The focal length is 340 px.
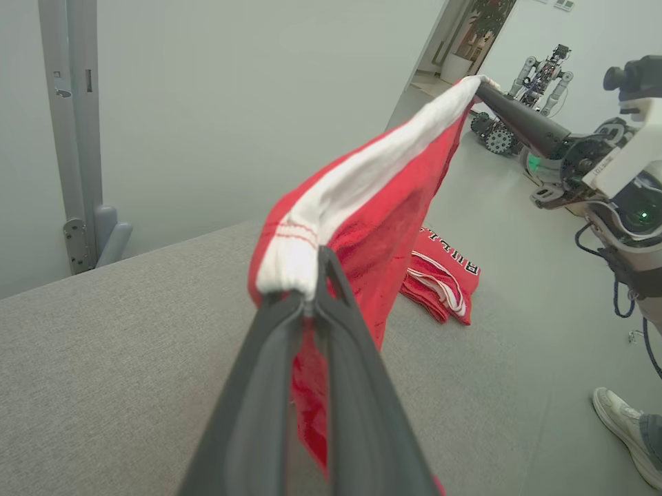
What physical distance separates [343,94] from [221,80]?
0.377 meters

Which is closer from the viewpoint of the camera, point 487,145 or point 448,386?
point 448,386

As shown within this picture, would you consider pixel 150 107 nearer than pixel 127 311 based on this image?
No

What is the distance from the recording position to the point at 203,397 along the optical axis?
28.6cm

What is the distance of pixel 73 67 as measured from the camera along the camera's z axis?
39.5 centimetres

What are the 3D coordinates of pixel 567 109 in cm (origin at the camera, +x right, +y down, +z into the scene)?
(205.3, -120.4, 301.6)

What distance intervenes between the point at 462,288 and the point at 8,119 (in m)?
0.664

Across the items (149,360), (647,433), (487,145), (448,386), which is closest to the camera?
(149,360)

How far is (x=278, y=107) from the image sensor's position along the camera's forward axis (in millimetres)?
740

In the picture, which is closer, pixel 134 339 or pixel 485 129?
pixel 134 339

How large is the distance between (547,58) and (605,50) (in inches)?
19.28

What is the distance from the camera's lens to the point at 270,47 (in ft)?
2.060

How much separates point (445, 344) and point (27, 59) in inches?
24.84

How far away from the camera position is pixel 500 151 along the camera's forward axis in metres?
2.901

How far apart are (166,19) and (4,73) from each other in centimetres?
22.5

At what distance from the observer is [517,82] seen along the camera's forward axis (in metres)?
2.929

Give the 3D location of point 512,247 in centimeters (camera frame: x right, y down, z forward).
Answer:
(89.3, -0.2, 173.6)

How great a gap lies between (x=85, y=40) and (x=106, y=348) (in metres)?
0.393

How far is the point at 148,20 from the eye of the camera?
433mm

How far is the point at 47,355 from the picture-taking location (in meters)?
0.259

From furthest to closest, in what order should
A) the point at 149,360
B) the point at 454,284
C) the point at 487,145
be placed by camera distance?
the point at 487,145 → the point at 454,284 → the point at 149,360

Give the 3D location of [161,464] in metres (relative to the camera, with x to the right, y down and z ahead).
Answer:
(-0.126, 0.163, 0.240)

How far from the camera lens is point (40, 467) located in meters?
0.207
